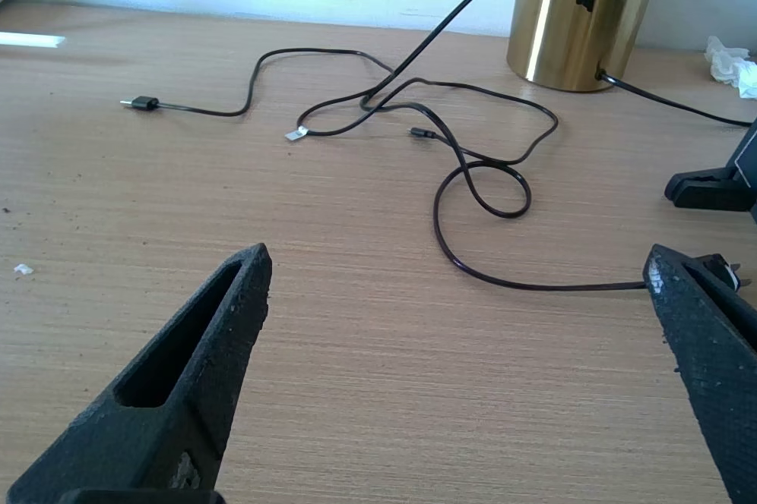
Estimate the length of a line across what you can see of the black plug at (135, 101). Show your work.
Actual size ≈ 3.3 cm
Endpoints: (122, 100), (159, 105)
Size in pixels = sqrt((159 - 122)^2 + (105 - 100)^2) = 37 px
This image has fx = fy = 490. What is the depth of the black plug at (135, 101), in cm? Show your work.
Distance from the camera = focal length * actual size / size in pixels = 490 * 3.3 / 37 = 43.7 cm
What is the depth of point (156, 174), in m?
0.370
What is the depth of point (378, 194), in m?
0.368
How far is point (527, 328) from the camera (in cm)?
29.8
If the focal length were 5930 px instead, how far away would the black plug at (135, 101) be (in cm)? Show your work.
Distance from the camera = focal length * actual size / size in pixels = 5930 * 3.3 / 37 = 528.9 cm
